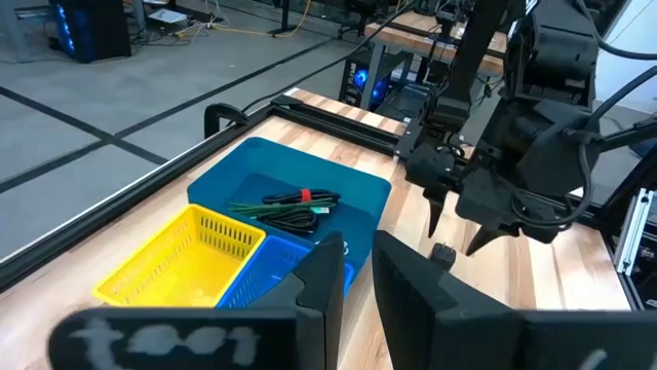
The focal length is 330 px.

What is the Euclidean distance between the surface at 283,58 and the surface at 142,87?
Approx. 172 cm
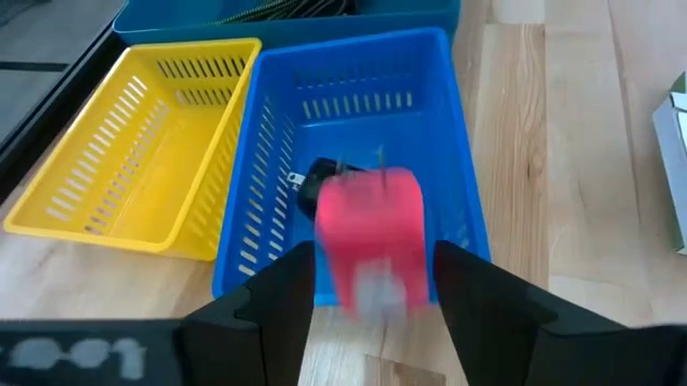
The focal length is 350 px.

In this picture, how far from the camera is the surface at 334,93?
Approx. 24 cm
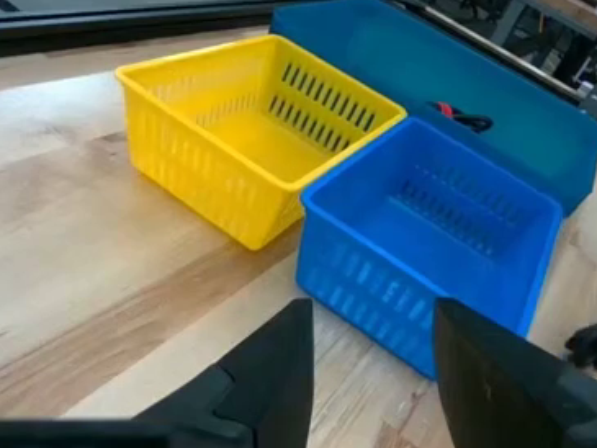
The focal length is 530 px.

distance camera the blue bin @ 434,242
Approx. 34 cm
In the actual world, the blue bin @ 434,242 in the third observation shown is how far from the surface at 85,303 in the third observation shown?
Approx. 21 cm
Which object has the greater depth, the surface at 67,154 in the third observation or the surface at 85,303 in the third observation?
The surface at 67,154 in the third observation
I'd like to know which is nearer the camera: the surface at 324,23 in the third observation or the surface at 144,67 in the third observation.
The surface at 144,67 in the third observation
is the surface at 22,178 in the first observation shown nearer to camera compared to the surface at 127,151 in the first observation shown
Yes
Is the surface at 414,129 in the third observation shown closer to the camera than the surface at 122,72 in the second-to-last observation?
No
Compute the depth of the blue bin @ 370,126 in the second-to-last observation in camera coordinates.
Approx. 24 cm
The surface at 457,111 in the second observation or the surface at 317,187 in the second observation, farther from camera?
The surface at 317,187 in the second observation
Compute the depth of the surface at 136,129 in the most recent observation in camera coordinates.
Approx. 28 cm
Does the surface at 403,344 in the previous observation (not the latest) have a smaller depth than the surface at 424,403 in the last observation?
Yes
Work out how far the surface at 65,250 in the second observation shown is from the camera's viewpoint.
Approx. 24 cm
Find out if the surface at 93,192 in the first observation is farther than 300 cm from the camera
No
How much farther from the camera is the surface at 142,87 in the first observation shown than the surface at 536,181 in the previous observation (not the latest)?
251 cm
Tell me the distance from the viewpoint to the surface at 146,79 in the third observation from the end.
Approx. 285 cm
